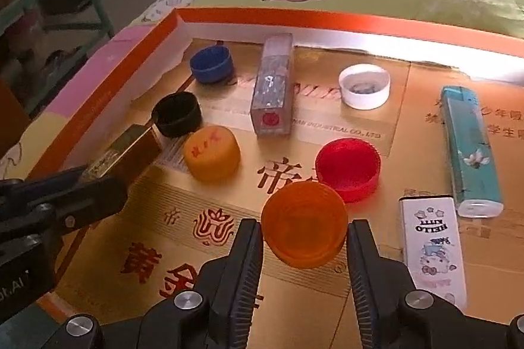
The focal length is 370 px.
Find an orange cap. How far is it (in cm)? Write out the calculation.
Position in the image: (306, 217)
Opposite edges: (304, 181), (304, 268)
Size in the image = 268 - 181 = 87 px
Real size: about 3.0 cm
Distance = focal length * real size / size in the image = 370 * 3.0 / 87 = 12.8 cm
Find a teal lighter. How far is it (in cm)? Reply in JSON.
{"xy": [477, 195], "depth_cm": 14.7}
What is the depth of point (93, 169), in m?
0.162
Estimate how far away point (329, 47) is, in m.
0.248
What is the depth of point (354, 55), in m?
0.245
